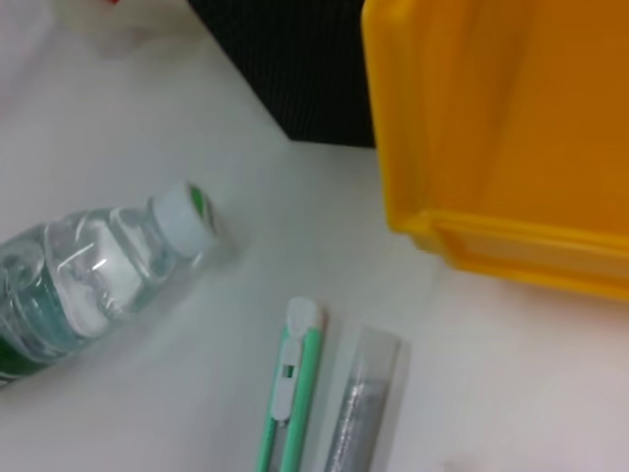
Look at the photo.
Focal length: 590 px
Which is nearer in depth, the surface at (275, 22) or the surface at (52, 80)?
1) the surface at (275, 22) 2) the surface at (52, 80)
1)
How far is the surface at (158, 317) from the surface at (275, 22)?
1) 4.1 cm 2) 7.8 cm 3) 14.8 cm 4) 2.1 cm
3)
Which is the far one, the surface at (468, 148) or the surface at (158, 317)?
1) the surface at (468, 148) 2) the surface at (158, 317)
2)
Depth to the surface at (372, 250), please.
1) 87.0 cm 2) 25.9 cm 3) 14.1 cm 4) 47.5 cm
2)
